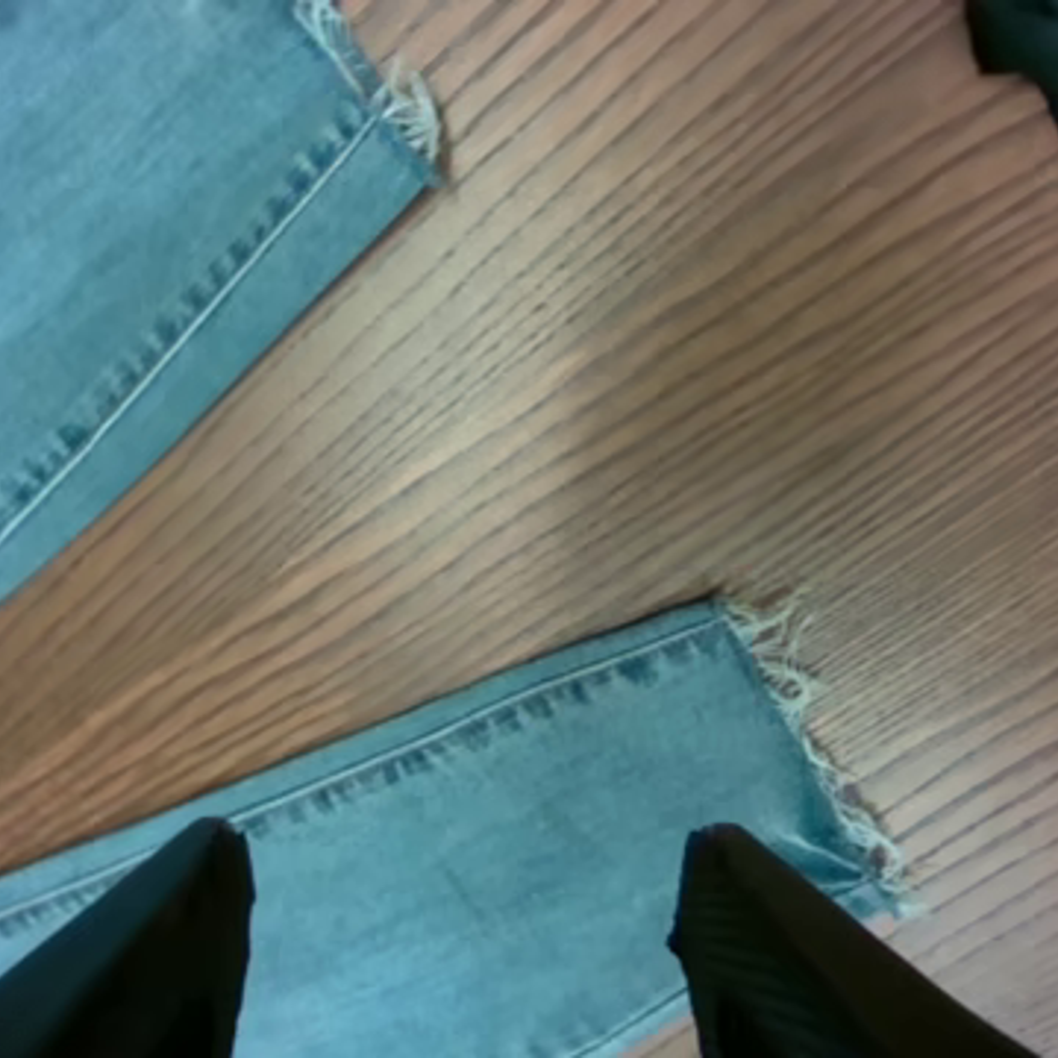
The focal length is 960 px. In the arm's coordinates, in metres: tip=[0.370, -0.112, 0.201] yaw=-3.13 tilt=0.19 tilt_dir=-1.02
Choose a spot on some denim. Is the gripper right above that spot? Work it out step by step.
Denim: pixel (30, 239)
Spot straight below the gripper: (530, 459)
Gap right in the picture ≈ -0.158 m
Gap up in the picture ≈ 0.065 m
Picture right, in the arm's axes = (cos(yaw), sin(yaw)) = (cos(-3.13), sin(-3.13)) = (-1.000, -0.012)
Picture up, in the arm's axes = (-sin(yaw), cos(yaw)) = (0.012, -1.000)
Move = gap right × picture right + gap up × picture up = -0.158 × (-1.000, -0.012) + 0.065 × (0.012, -1.000) = (0.159, -0.063) m
New position = tip + move = (0.370, -0.112) + (0.159, -0.063) = (0.529, -0.175) m
Distance to move = √(0.159² + (-0.063)²) = 0.171 m
Lined up (within 0.02 m)? 0.171 ≥ 0.02, so no
